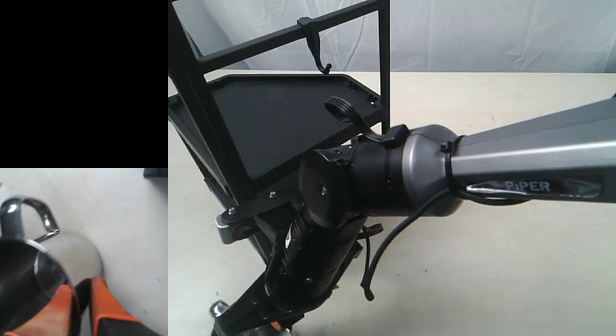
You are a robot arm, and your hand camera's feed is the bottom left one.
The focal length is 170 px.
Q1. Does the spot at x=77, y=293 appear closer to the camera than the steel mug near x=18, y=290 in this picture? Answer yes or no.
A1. Yes

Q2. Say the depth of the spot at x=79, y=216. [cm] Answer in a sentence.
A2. Along the camera's viewing axis, the spot at x=79, y=216 is 17.1 centimetres out.

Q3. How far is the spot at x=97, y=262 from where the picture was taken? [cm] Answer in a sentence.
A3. Seen from the camera, the spot at x=97, y=262 lies at a depth of 16.0 centimetres.

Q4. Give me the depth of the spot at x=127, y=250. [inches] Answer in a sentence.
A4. From where the picture was taken, the spot at x=127, y=250 is about 6.3 inches away.

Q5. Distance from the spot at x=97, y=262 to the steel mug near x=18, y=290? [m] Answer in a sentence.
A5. The estimated distance from the spot at x=97, y=262 to the steel mug near x=18, y=290 is 0.073 metres.

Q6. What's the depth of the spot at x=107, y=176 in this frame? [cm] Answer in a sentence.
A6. From where the picture was taken, the spot at x=107, y=176 is about 15.5 centimetres away.

